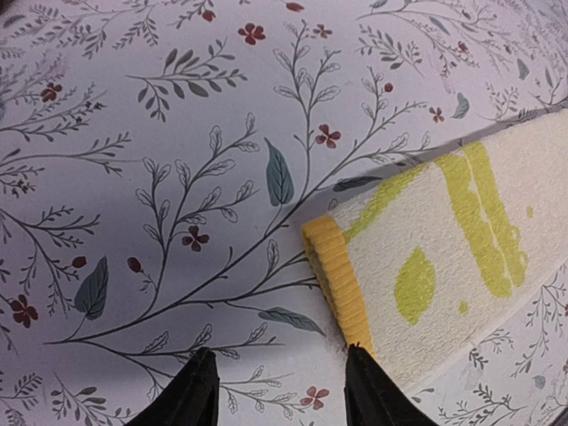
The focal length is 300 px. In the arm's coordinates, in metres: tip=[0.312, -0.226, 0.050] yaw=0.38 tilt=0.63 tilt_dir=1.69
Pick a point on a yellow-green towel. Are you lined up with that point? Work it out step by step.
Yellow-green towel: pixel (424, 262)
Spot straight below the gripper: (265, 331)
Error right in the image ≈ 0.086 m
Error up in the image ≈ 0.031 m
Image right, in the arm's axes = (cos(yaw), sin(yaw)) = (cos(0.38), sin(0.38)) = (0.929, 0.371)
Image up, in the arm's axes = (-sin(yaw), cos(yaw)) = (-0.371, 0.929)
Move = error right × image right + error up × image up = 0.086 × (0.929, 0.371) + 0.031 × (-0.371, 0.929) = (0.068, 0.061) m
New position = tip + move = (0.312, -0.226) + (0.068, 0.061) = (0.380, -0.165) m
Length of the move = √(0.068² + 0.061²) = 0.091 m
Lined up (within 0.02 m)? 0.091 ≥ 0.02, so no
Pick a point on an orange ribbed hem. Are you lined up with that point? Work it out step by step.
Orange ribbed hem: pixel (324, 240)
Spot straight below the gripper: (265, 331)
Error right in the image ≈ 0.023 m
Error up in the image ≈ 0.044 m
Image right, in the arm's axes = (cos(yaw), sin(yaw)) = (cos(0.38), sin(0.38)) = (0.929, 0.371)
Image up, in the arm's axes = (-sin(yaw), cos(yaw)) = (-0.371, 0.929)
Move = error right × image right + error up × image up = 0.023 × (0.929, 0.371) + 0.044 × (-0.371, 0.929) = (0.005, 0.049) m
New position = tip + move = (0.312, -0.226) + (0.005, 0.049) = (0.317, -0.177) m
Length of the move = √(0.005² + 0.049²) = 0.049 m
Lined up (within 0.02 m)? 0.049 ≥ 0.02, so no
